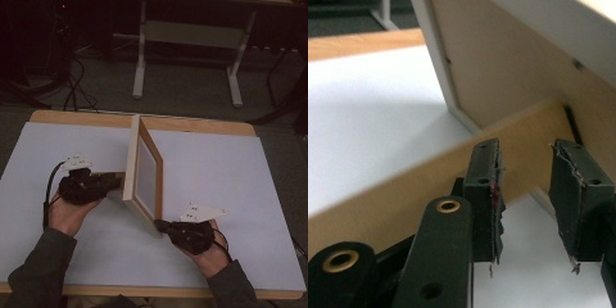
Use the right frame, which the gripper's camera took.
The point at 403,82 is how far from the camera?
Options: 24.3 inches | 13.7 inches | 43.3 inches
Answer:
13.7 inches
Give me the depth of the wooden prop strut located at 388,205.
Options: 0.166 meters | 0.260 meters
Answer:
0.166 meters
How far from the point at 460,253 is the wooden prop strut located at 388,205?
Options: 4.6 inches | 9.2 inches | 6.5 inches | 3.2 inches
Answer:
4.6 inches
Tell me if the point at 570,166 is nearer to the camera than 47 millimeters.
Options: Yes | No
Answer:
No
